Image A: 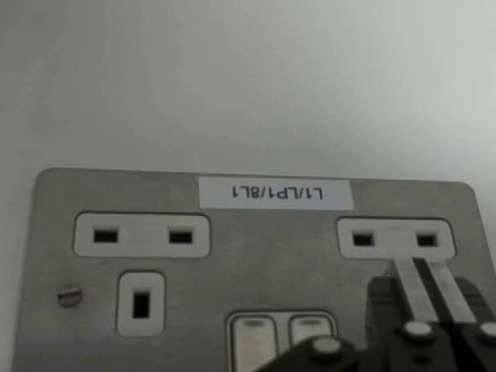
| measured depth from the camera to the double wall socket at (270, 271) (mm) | 196 |
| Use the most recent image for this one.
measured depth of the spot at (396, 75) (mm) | 246 |
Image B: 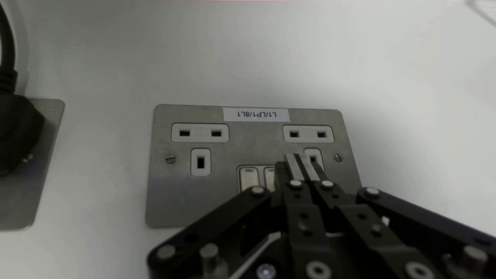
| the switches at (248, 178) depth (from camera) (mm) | 180 |
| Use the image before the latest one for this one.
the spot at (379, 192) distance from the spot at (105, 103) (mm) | 98 |
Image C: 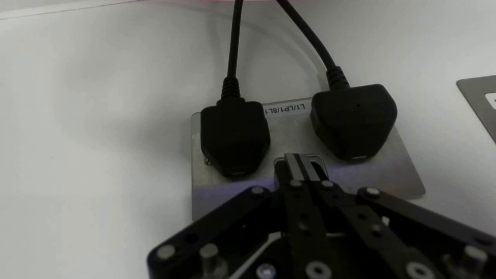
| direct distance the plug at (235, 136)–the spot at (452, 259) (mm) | 117 |
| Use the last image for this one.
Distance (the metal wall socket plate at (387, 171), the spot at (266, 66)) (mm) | 126 |
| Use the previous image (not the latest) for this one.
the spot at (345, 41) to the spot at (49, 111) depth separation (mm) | 79 |
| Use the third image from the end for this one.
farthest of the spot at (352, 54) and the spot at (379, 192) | spot at (352, 54) |
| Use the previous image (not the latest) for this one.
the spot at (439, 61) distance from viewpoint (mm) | 268 |
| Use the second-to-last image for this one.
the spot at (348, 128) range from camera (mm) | 212 |
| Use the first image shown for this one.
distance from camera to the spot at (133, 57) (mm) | 235 |
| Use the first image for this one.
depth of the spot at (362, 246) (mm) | 204 |
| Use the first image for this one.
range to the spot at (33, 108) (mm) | 218 |
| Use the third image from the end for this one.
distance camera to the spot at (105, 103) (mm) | 222 |
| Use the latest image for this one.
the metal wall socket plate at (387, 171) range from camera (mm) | 174 |
